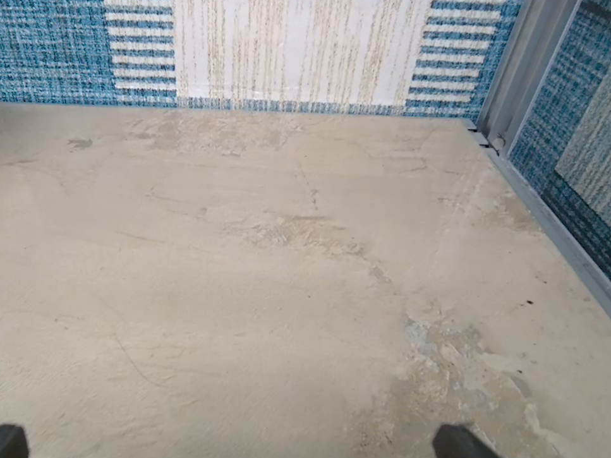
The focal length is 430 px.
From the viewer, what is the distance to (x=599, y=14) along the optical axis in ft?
1.32

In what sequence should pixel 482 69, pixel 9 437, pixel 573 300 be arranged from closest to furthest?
pixel 9 437
pixel 573 300
pixel 482 69

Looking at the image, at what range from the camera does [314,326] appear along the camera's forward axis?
0.26m

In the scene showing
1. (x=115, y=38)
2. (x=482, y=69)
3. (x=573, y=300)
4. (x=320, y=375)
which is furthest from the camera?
(x=482, y=69)

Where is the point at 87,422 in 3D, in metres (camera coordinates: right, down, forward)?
(-0.105, 0.087, 0.193)

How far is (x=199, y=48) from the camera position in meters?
0.44

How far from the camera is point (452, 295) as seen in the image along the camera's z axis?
0.955ft

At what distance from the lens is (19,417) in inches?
7.39

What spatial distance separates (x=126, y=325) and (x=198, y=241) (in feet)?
0.25

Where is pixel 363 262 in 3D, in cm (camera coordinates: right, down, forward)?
(3.6, 2.0, 30.1)

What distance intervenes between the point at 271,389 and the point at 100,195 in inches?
7.70

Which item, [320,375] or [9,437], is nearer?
[9,437]

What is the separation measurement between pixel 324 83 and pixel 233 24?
0.378ft

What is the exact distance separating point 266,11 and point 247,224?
0.23 metres

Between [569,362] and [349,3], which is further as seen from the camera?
[349,3]

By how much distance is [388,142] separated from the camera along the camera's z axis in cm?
42.2

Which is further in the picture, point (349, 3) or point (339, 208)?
point (349, 3)

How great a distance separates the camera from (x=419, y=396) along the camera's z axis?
235 mm

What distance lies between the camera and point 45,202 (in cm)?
29.8

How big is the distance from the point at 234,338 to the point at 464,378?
0.407 ft

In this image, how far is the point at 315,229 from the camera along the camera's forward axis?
0.32 metres

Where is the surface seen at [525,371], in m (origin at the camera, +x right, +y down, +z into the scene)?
(0.115, 0.071, 0.258)

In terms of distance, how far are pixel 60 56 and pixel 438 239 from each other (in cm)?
41.2
